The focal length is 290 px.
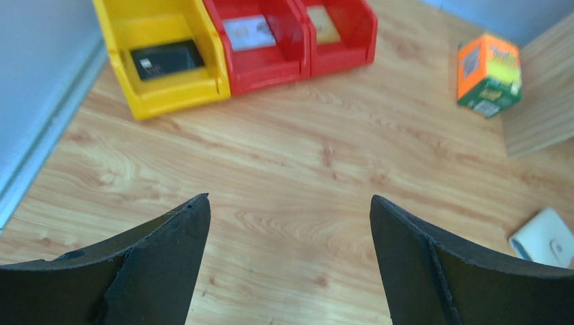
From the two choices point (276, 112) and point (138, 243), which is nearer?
point (138, 243)

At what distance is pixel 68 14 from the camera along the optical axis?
362mm

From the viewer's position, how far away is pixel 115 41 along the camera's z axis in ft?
1.027

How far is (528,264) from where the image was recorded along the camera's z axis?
73 millimetres

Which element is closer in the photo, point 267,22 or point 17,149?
point 17,149

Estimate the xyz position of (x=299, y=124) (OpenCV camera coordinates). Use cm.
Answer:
(1.1, -6.1, 43.0)

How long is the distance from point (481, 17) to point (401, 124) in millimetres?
389

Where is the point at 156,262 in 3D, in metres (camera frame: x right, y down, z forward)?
(-0.041, 0.029, 0.088)

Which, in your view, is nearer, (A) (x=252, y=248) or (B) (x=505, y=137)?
(A) (x=252, y=248)

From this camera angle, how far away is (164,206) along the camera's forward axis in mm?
344

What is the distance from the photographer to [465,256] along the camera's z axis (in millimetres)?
76

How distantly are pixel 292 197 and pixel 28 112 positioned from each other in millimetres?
335

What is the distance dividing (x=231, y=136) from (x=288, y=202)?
0.388 feet

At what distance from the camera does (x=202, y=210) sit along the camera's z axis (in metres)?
0.132

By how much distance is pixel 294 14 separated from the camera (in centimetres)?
39.4

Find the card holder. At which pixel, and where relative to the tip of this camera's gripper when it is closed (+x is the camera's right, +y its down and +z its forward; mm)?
(545, 236), offset (397, 94, 303)

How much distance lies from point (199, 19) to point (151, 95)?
114 mm

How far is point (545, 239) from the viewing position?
0.451 m
